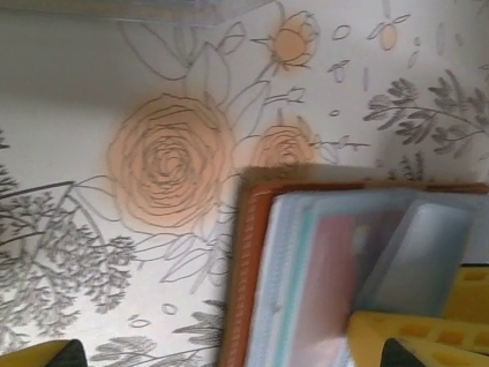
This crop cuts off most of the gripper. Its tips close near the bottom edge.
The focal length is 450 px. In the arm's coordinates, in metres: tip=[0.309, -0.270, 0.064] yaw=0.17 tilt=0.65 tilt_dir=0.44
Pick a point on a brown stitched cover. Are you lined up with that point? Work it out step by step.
Brown stitched cover: at (256, 200)
Where the gripper would land if it went straight down: (135, 276)
Error right in the image ≈ 0.040 m
Error up in the image ≈ 0.018 m
Image right, in the arm's axes = (cos(yaw), sin(yaw)) = (cos(0.17), sin(0.17)) = (0.986, 0.169)
Image up, in the arm's axes = (-sin(yaw), cos(yaw)) = (-0.169, 0.986)
Move = error right × image right + error up × image up = 0.040 × (0.986, 0.169) + 0.018 × (-0.169, 0.986) = (0.036, 0.025) m
Goal = tip + move = (0.309, -0.270) + (0.036, 0.025) = (0.345, -0.245) m
Distance to move = √(0.036² + 0.025²) = 0.044 m
Lined up (within 0.02 m)? 0.044 ≥ 0.02, so no
